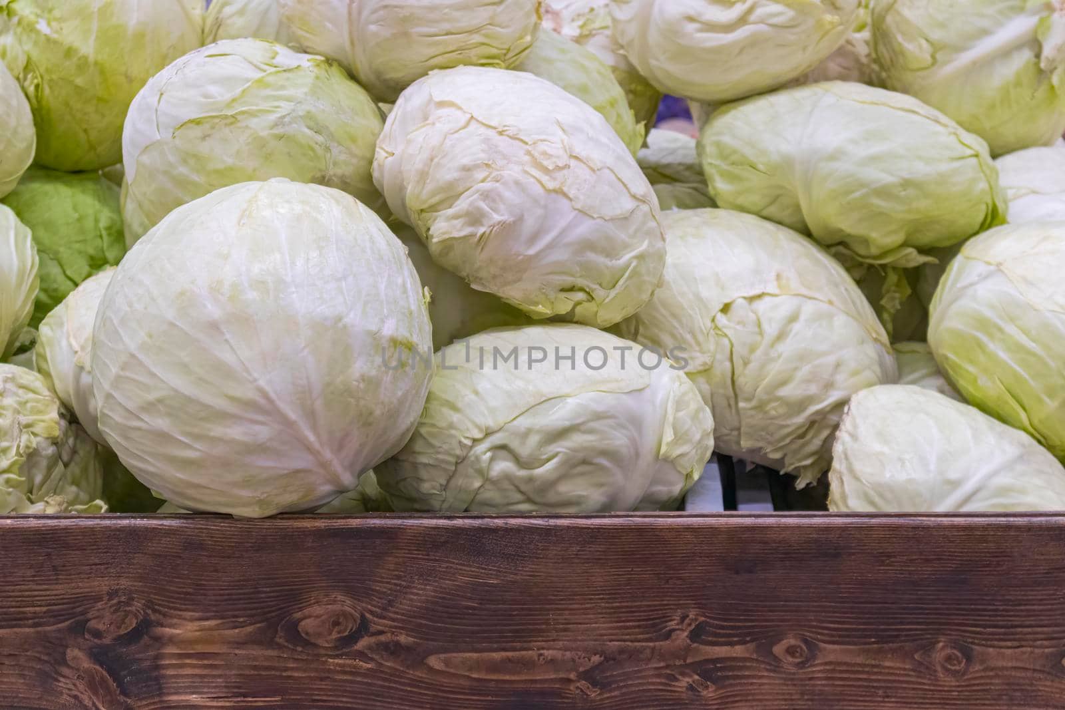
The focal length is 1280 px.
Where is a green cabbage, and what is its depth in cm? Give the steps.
Pixel: (551, 429)
Edges: (375, 470), (711, 420)
Span in pixels = sqrt((711 - 375)**2 + (470 - 420)**2) = 340 px
True span ~ 19.5 cm
Distance = focal length * true span / span in pixels = 1280 * 19.5 / 340 = 73.4 cm
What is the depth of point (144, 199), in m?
0.806
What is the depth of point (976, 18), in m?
0.918
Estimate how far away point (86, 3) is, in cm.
87.2
